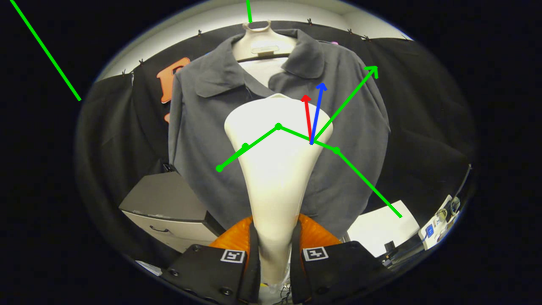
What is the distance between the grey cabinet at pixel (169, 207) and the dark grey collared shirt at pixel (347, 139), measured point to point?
Around 0.55 m.

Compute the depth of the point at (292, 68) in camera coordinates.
It's roughly 0.18 m from the lens.

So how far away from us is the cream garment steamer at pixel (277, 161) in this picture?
Around 0.10 m.

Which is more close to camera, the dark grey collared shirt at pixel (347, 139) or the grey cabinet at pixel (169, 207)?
The dark grey collared shirt is closer to the camera.

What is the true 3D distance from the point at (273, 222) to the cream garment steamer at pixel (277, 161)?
0.06 m or so.

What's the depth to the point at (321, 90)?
It's roughly 0.20 m from the lens.

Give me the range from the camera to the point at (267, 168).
Its depth is about 0.11 m.

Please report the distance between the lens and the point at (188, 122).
I'd say 0.20 m.

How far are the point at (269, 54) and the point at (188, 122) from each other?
0.20 m

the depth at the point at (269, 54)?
Approximately 0.17 m.

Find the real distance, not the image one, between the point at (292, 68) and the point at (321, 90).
Roughly 0.06 m in a straight line.

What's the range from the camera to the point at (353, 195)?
0.29 m from the camera.

